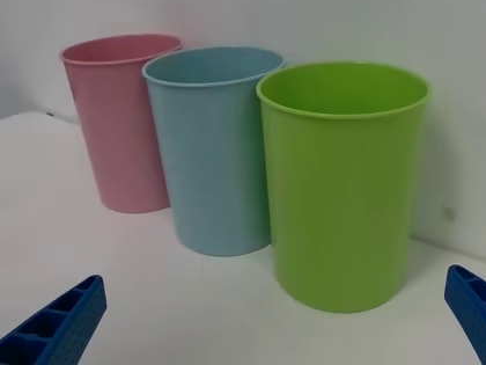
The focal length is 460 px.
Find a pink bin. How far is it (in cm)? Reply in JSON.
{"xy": [115, 122], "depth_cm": 58.7}
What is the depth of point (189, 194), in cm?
53.1
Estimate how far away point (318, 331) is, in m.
0.452
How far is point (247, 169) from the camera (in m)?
0.509
